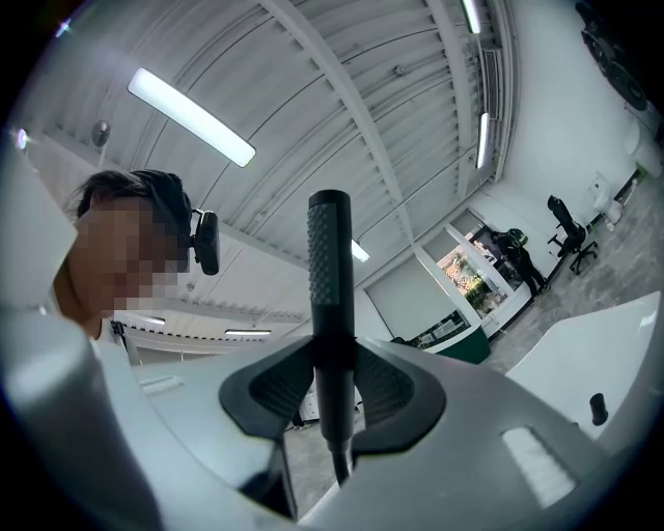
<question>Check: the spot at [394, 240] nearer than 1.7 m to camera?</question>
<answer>Nope.</answer>
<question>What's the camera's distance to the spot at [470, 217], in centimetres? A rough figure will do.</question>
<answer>297 cm.</answer>
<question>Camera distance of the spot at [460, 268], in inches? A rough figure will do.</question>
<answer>112 in.</answer>
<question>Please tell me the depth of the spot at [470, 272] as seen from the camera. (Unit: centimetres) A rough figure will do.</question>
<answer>271 cm.</answer>
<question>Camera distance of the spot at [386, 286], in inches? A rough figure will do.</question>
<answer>144 in.</answer>
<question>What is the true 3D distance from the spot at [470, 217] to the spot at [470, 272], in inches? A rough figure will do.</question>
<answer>53 in.</answer>
